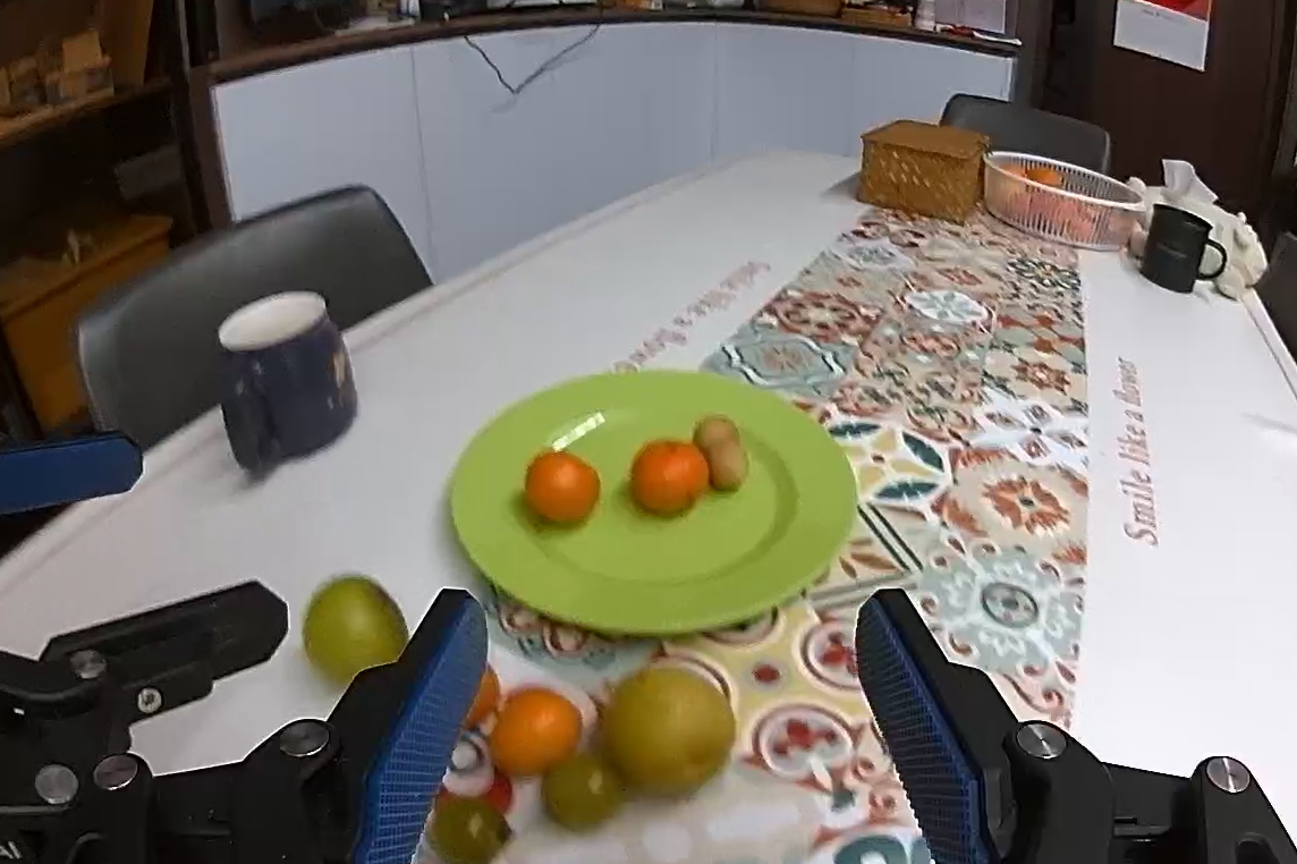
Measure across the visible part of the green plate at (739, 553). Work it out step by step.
Physical size: about 21.2 cm
Opposite edges: (449, 503), (855, 503)
Size in the image = 855 - 449 = 406 px
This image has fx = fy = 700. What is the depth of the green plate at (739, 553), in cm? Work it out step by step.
Depth = focal length * physical size / size in the image = 700 * 21.2 / 406 = 36.6 cm
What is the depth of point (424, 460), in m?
0.41
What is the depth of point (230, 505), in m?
0.37
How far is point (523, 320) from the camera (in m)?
0.58
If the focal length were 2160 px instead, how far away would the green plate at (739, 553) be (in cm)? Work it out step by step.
Depth = focal length * physical size / size in the image = 2160 * 21.2 / 406 = 112.8 cm
